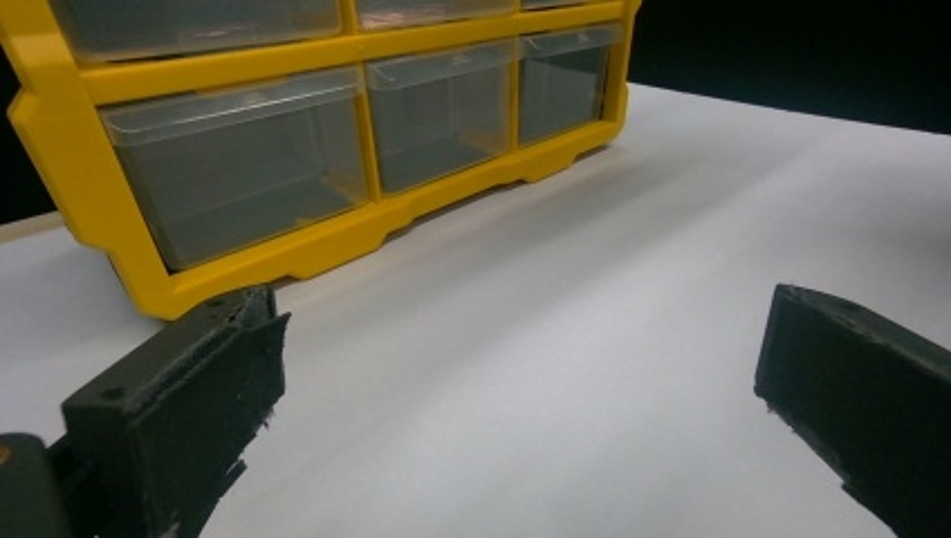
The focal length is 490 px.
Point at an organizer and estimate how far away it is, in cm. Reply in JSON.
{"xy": [250, 131], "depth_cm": 23.6}
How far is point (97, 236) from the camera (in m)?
0.199
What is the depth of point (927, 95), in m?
0.483
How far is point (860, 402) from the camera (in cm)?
6.9
